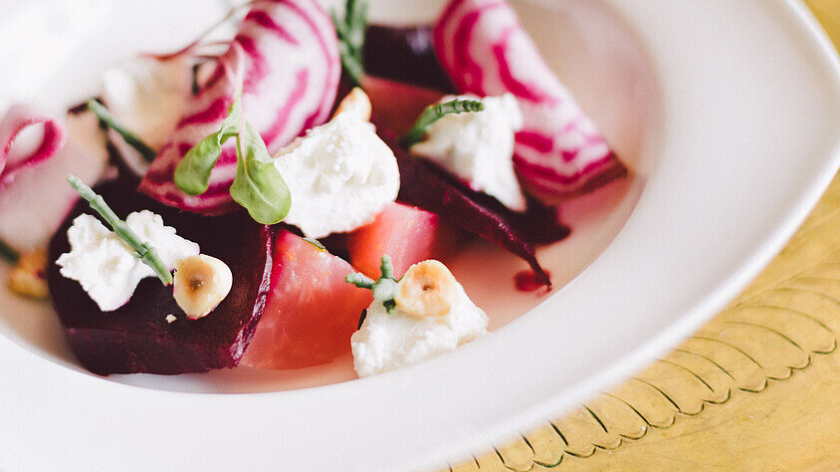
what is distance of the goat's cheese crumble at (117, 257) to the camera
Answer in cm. The goat's cheese crumble at (117, 257) sits about 28.3 centimeters away.
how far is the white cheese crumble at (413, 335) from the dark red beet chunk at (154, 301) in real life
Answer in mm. Approximately 58 millimeters.
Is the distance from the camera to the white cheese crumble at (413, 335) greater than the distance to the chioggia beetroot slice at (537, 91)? no
